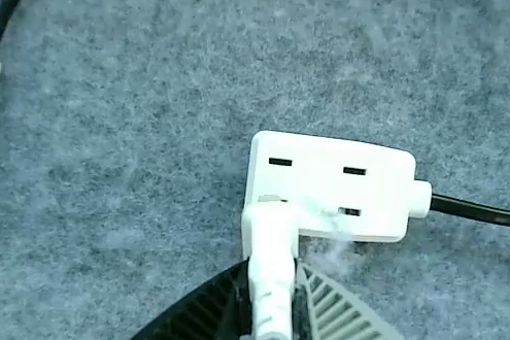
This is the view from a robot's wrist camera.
To place the white outlet block at (353, 191) at the white plug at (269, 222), which direction across the image would it travel, left or right? left
If the gripper fingers can only open to 4 cm, is the white outlet block at (353, 191) too wide to fit between them? No
